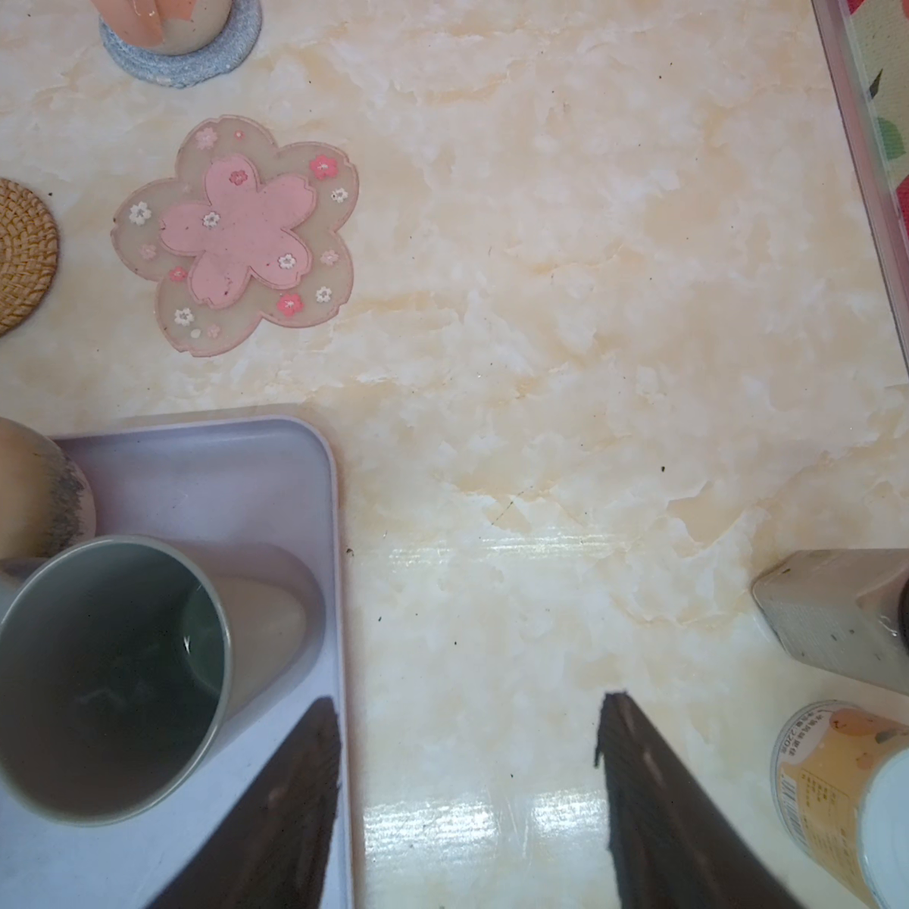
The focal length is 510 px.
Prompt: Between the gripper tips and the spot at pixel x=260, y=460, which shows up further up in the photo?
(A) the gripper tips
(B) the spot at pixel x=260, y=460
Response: (B)

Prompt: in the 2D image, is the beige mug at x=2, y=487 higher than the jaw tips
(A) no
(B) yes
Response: (B)

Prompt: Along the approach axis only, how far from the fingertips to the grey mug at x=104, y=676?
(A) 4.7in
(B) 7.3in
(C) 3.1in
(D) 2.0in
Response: (C)

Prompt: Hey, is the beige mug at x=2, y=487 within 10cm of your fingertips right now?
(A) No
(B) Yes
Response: (A)

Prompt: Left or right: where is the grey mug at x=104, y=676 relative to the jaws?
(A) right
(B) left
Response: (B)

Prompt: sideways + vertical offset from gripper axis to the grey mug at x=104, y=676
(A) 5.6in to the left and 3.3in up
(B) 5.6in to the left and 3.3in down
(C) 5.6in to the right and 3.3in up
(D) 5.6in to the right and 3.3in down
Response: (B)

